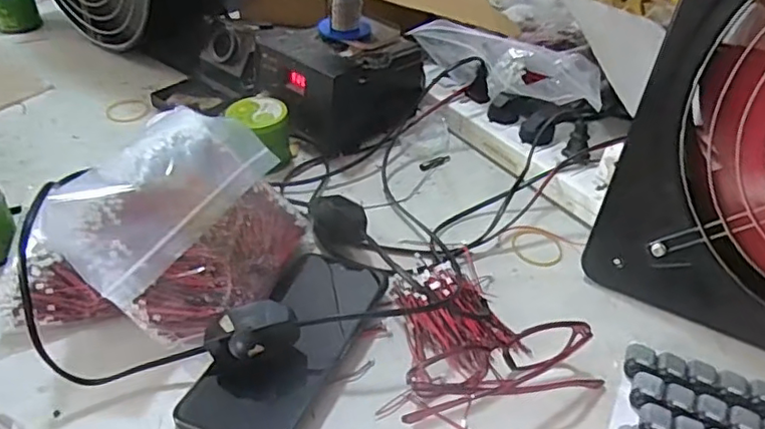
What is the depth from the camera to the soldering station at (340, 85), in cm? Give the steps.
Edge pixels: (255, 85), (424, 85)
Real size across the view ~ 17.8 cm
Size in pixels = 424 - 255 = 169 px
Focal length ~ 610 px
Depth = focal length * real size / size in pixels = 610 * 17.8 / 169 = 64.2 cm
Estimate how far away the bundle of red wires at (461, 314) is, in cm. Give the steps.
Edge pixels: (397, 282), (472, 374)
Real size across the view ~ 8.7 cm
Size in pixels = sqrt((472 - 397)**2 + (374 - 282)**2) = 119 px
Depth = focal length * real size / size in pixels = 610 * 8.7 / 119 = 44.6 cm
